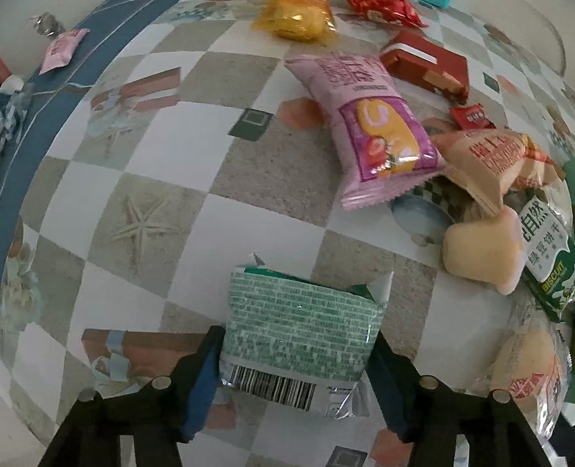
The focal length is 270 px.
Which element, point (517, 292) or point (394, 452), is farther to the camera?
point (517, 292)

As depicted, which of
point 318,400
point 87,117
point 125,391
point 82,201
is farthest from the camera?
point 87,117

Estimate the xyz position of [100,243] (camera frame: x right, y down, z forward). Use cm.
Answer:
(-11.2, 0.3, 13.1)

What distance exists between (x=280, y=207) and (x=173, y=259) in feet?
0.201

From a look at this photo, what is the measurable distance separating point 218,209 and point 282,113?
0.072 metres

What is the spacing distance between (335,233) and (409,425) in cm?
9.4

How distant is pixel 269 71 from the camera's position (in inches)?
6.49

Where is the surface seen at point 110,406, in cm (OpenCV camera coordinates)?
(-5.7, 5.2, 5.7)

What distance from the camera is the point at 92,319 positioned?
119 millimetres

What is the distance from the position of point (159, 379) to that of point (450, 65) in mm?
250

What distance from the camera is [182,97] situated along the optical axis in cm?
16.0

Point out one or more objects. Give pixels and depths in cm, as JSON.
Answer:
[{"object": "green wafer pack", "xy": [301, 324], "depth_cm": 9.3}, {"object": "checked desk", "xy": [154, 169], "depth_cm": 14.3}]

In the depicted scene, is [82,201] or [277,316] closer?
[277,316]

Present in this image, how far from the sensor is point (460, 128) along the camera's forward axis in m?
0.153

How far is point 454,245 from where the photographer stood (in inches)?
4.33

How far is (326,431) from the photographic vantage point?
102 millimetres

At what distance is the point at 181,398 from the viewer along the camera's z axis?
6.5 cm

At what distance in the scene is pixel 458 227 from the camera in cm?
11.2
